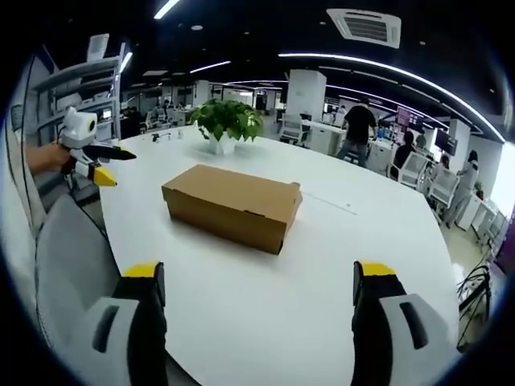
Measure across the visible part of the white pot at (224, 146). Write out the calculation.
Actual span ≈ 13.8 cm
Edge pixels: (209, 143), (235, 143)
Span in the image = 235 − 209 = 26 px
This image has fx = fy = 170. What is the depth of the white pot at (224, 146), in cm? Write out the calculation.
Distance from the camera = focal length × actual span ÷ span in the image = 170 × 13.8 ÷ 26 = 90.2 cm
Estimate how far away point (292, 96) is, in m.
5.10
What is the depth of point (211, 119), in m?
0.73
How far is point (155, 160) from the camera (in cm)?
75.7
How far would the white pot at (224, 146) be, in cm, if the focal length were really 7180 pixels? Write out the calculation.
Distance from the camera = focal length × actual span ÷ span in the image = 7180 × 13.8 ÷ 26 = 3810.9 cm
